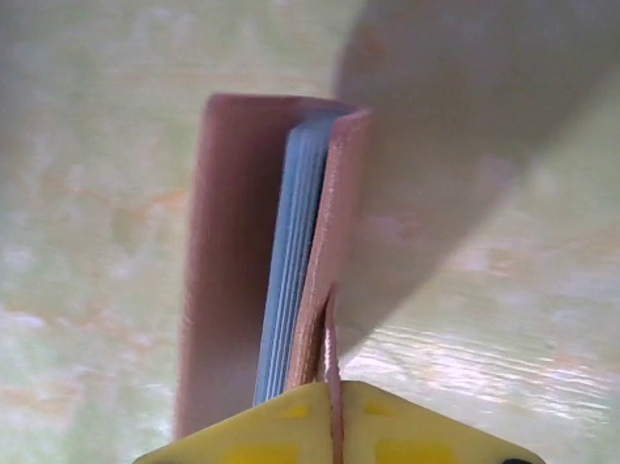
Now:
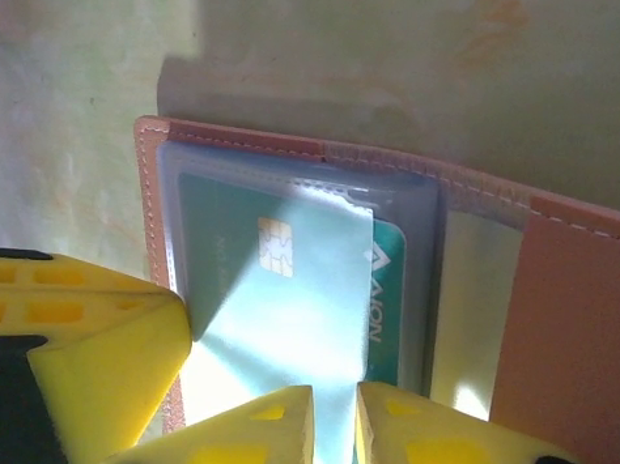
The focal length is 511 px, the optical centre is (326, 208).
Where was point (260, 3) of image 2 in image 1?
[234, 33]
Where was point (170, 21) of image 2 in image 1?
[163, 41]
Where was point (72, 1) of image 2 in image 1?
[70, 23]
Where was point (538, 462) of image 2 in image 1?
on the gripper
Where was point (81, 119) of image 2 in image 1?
[65, 109]
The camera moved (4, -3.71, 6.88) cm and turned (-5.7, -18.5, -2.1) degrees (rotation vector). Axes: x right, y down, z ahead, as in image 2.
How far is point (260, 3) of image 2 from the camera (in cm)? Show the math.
Match in image 1: (234, 33)
Lens distortion: small
With the camera's turn undone = (234, 33) rotated by (5.7, 18.5, 2.1) degrees = (408, -26)
Disparity in x = 408 − 260 = 148 px
Pixels from centre = 408 − 326 = 82 px
Depth = (focal length × move right − pixels from centre × move ahead) / disparity = (511 × 4 − 82 × 6.88) / 148 = (2044 − 564.16) / 148 = 1479.84 / 148 = 10.0 cm
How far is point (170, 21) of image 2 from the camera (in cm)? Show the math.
Match in image 1: (163, 41)
Lens distortion: small
With the camera's turn undone = (163, 41) rotated by (5.7, 18.5, 2.1) degrees = (338, -11)
Disparity in x = 338 − 170 = 168 px
Pixels from centre = 338 − 326 = 12 px
Depth = (focal length × move right − pixels from centre × move ahead) / disparity = (511 × 4 − 12 × 6.88) / 168 = (2044 − 82.56) / 168 = 1961.44 / 168 = 11.7 cm
